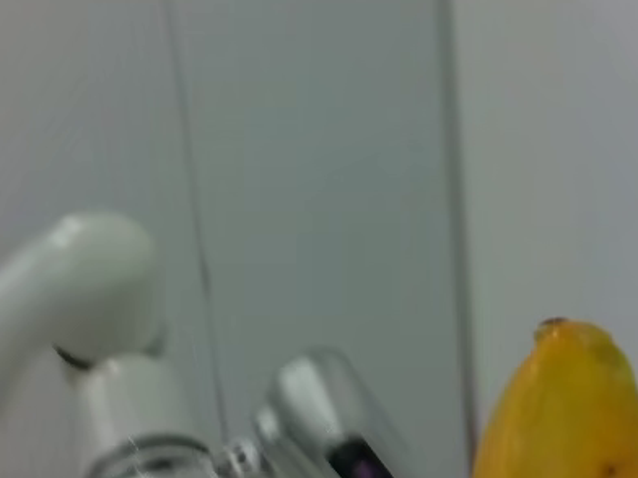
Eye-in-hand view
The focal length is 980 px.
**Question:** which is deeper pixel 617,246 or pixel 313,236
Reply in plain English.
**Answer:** Looking at pixel 617,246 and pixel 313,236, the one further back is pixel 313,236.

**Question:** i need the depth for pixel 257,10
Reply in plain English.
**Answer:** The camera sees pixel 257,10 at a depth of 1.42 m.

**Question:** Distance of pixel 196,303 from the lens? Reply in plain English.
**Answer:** The camera's distance to pixel 196,303 comes out to 1.49 m.

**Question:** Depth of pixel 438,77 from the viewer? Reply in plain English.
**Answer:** In camera coordinates, pixel 438,77 has a depth of 1.45 m.

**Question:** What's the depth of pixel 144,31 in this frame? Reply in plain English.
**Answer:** Pixel 144,31 appears at a camera distance of 1.43 m.

